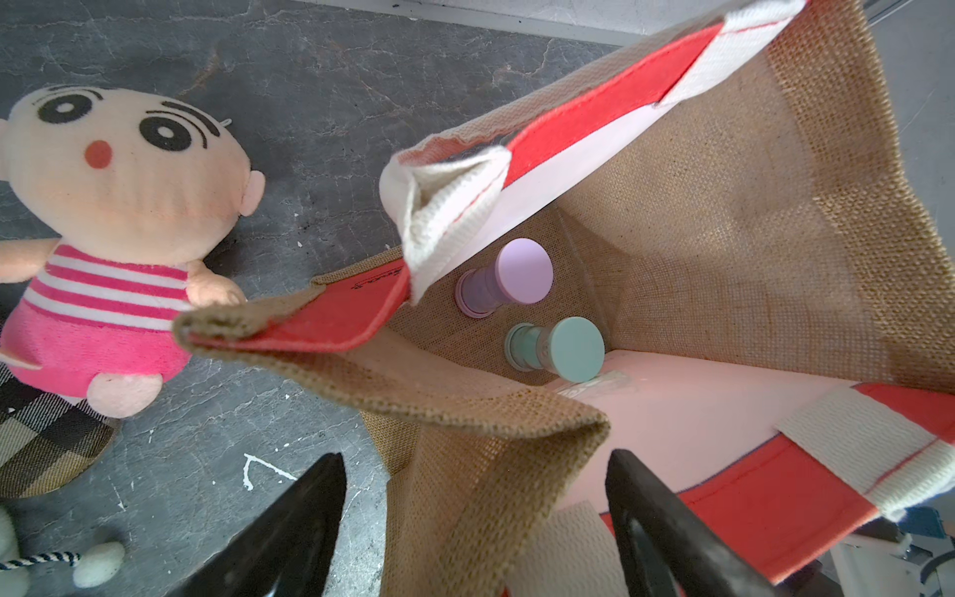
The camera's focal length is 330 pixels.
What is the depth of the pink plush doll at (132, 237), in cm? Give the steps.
True size ≈ 17.9 cm
Edges: (132, 91), (132, 414)
Apparent size = 414 − 91 = 323 px
Depth = focal length × true size ÷ apparent size = 330 × 17.9 ÷ 323 = 18.3 cm
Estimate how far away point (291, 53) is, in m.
0.299
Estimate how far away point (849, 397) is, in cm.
15.6
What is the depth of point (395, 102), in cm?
32.4
